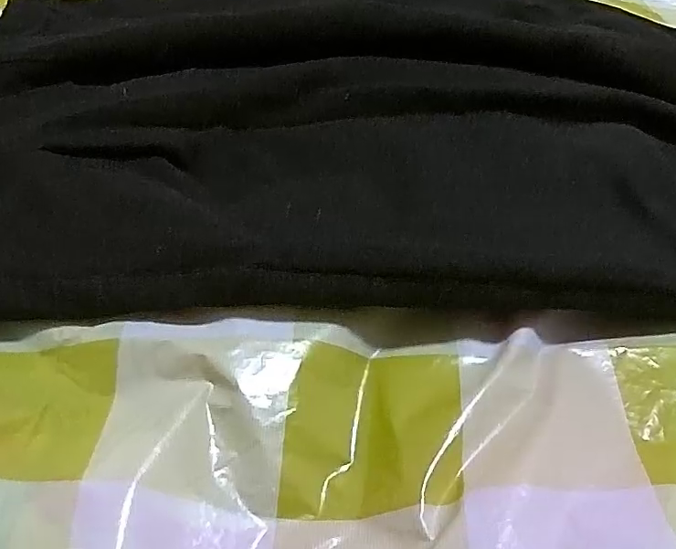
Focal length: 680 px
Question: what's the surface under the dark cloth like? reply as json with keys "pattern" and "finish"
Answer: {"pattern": "checked", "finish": "shiny"}

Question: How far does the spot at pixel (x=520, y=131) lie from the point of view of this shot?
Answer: 12.7 in

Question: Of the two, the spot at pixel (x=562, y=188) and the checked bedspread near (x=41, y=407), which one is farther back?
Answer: the spot at pixel (x=562, y=188)

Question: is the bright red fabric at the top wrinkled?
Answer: it's wrinkled, but it's black, not red

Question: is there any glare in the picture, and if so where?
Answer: yes, on the shiny sheet near the bottom

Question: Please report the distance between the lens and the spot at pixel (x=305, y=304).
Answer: 8.6 in

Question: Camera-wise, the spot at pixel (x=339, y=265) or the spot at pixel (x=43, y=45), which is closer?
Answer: the spot at pixel (x=339, y=265)

